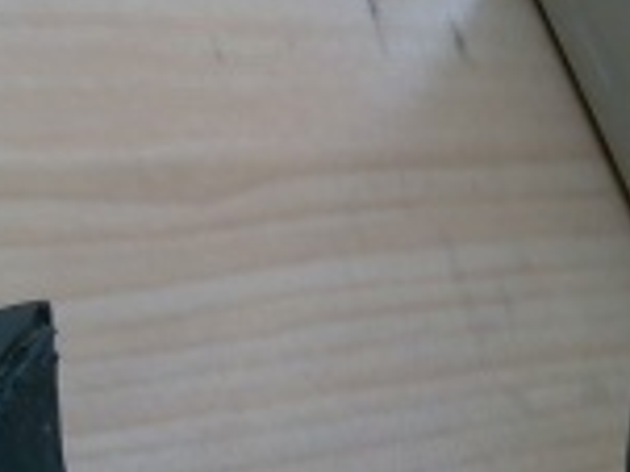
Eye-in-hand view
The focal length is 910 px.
- distance the surface at (556,440) to the surface at (415,432): 3 cm
- measured distance the surface at (511,294) to the surface at (214,269): 6 cm
- nearer the camera, the surface at (319,144) or the surface at (214,269): the surface at (214,269)
- the surface at (210,22) → the surface at (110,302) length: 9 cm
- viewer distance to the surface at (511,294): 19 cm
